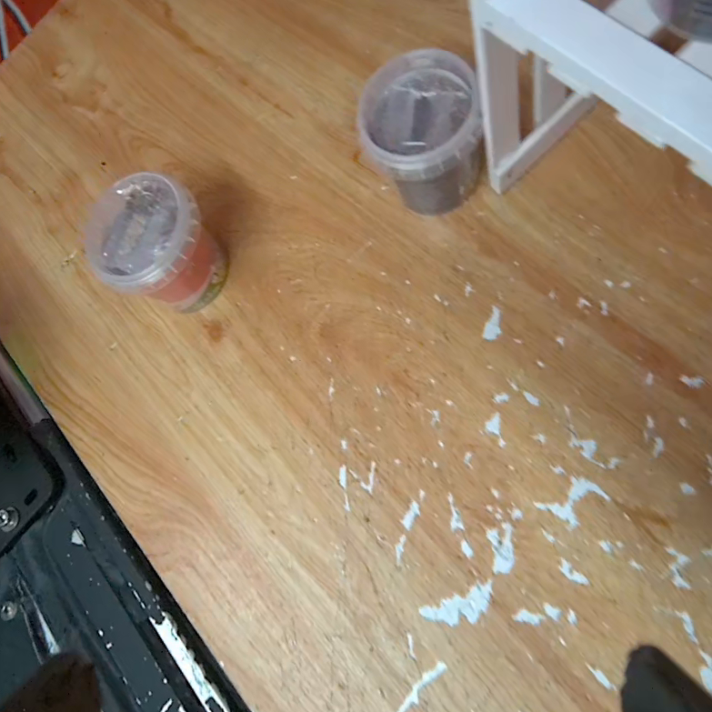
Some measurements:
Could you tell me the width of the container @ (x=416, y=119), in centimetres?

6.4 cm.

